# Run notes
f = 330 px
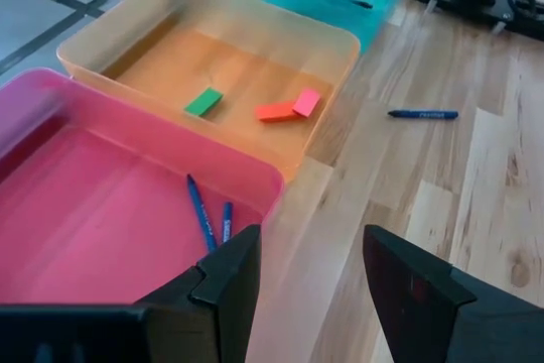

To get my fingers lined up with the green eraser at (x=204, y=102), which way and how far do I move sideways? 10.4 centimetres left.
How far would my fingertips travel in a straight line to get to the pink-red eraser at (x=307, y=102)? 28.2 centimetres.
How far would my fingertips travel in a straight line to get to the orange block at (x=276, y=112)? 27.0 centimetres.
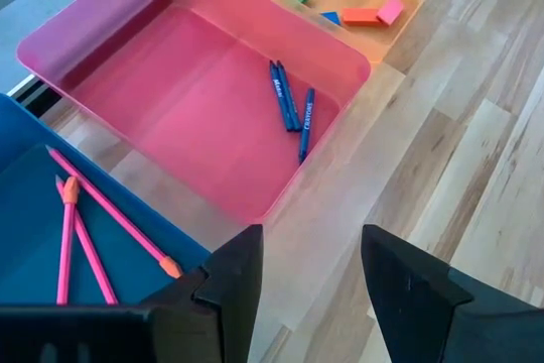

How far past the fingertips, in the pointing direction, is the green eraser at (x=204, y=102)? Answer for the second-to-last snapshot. 27.0 centimetres.
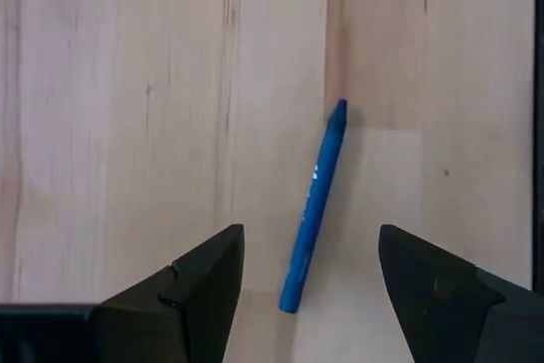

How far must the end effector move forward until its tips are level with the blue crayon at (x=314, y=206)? 2.6 centimetres.
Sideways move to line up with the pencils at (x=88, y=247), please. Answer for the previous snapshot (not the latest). 18.2 centimetres left.
